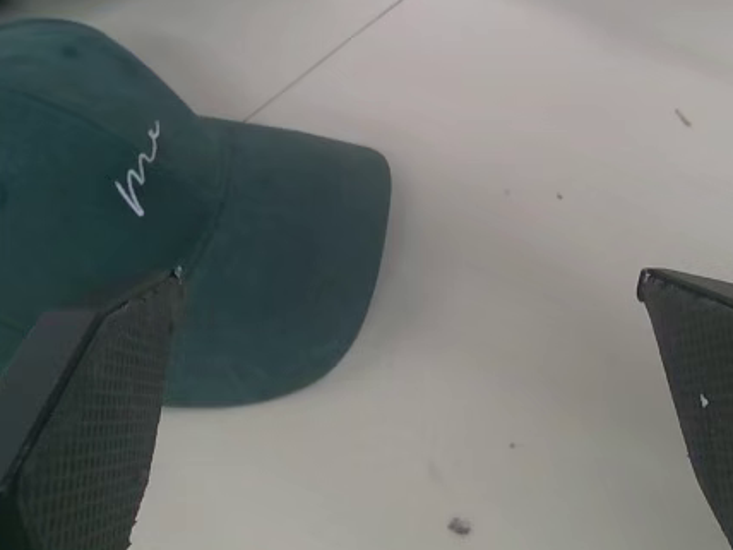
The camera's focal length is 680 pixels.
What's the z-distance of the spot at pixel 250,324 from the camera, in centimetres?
It's about 28.8 centimetres away.

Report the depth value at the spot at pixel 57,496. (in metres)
The depth is 0.065 metres.

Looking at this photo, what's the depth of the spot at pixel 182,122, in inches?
Roughly 11.9 inches.

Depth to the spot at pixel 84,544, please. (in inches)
I'd say 2.7 inches.

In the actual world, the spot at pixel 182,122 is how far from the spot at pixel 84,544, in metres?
About 0.257 metres apart.

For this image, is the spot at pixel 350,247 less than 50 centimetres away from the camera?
yes

